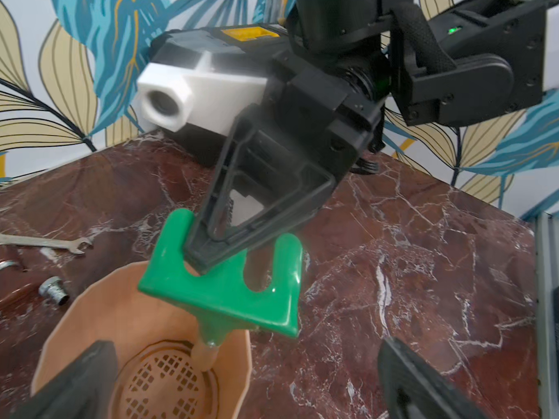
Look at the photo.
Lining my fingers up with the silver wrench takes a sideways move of 29.2 centimeters to the left.
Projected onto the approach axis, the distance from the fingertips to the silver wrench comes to 23.7 centimeters.
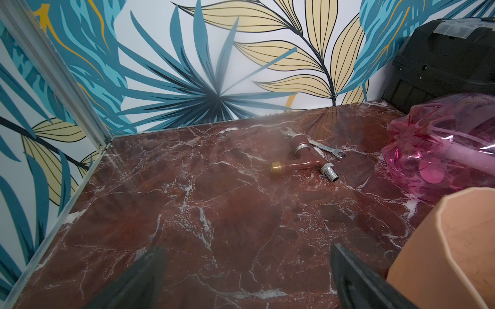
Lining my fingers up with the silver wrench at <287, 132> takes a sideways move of 9.7 centimeters to the right.
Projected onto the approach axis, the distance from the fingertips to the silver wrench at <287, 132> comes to 32.9 centimeters.
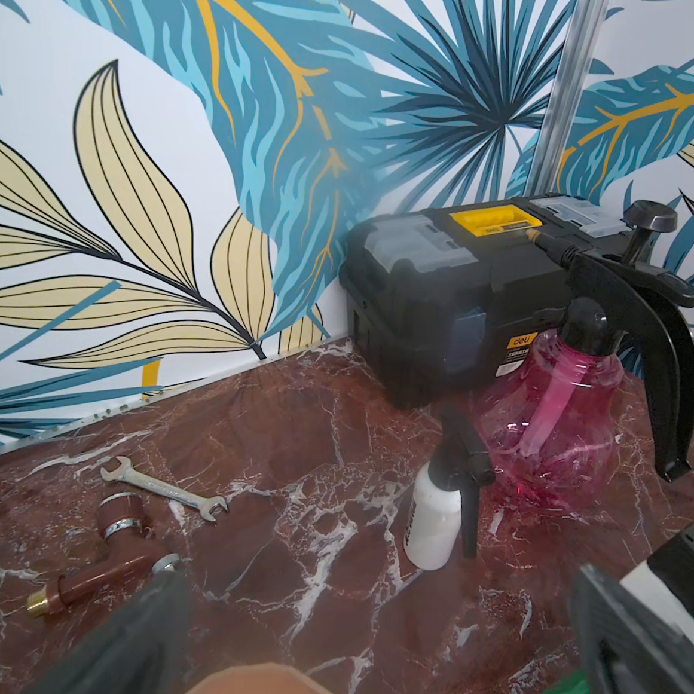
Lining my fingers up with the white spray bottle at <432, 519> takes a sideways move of 4.6 centimeters to the right.
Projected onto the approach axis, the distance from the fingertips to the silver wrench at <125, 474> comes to 27.3 centimeters.
